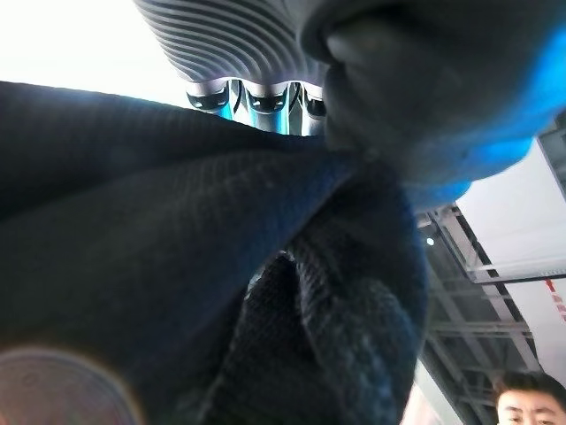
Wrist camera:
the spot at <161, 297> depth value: 59 mm
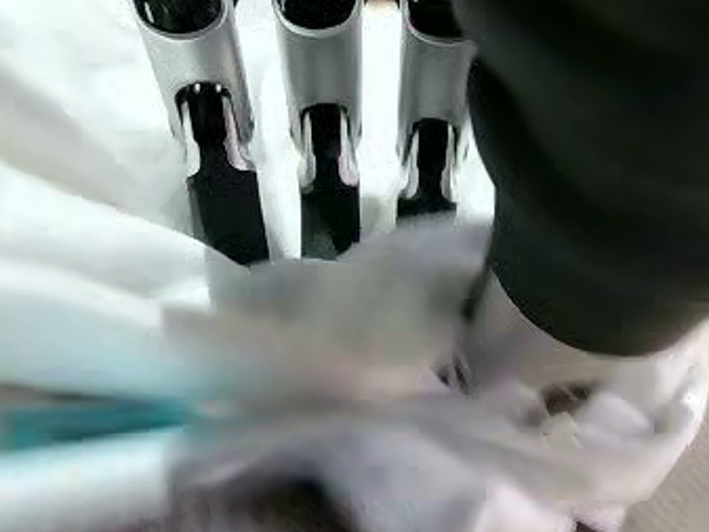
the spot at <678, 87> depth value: 65 mm
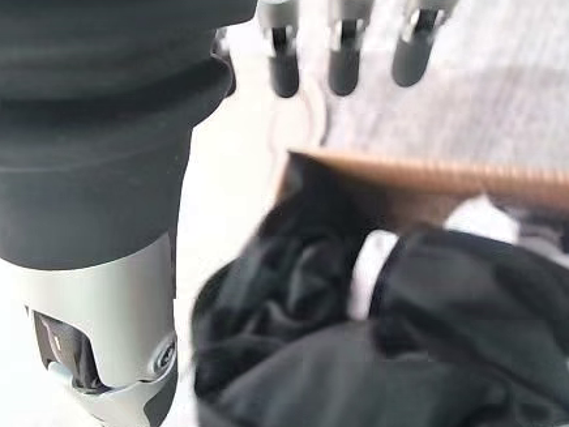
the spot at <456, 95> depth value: 507 mm
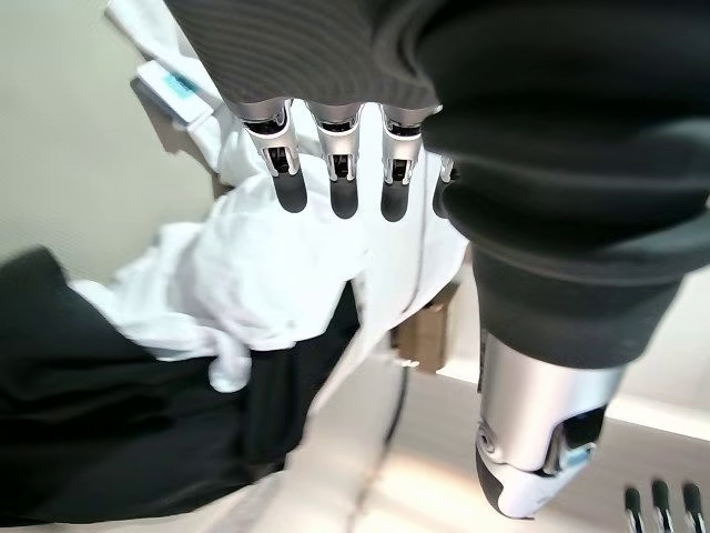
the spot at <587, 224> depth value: 60 mm
